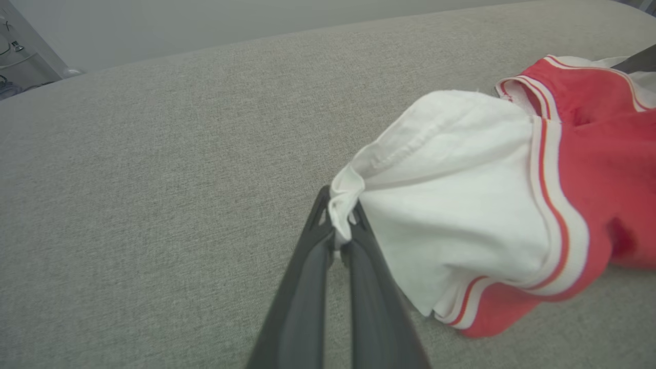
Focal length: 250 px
does point <145, 161> sit closer to the lens than point <501, 46> does
Write 1 for yes and 0 for no.
1

Point <126, 125> is how far from the camera, in mm? A rough figure will do.
209

In this picture, how far from the camera is point <121, 189>, in mm? A rough figure will do.
175

